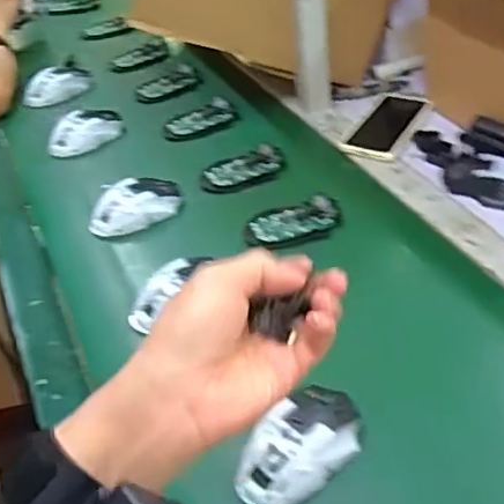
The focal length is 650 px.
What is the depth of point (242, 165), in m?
0.86
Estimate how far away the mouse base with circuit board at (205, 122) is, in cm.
98.9
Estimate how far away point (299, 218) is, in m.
0.76
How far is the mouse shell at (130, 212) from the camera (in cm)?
80.6
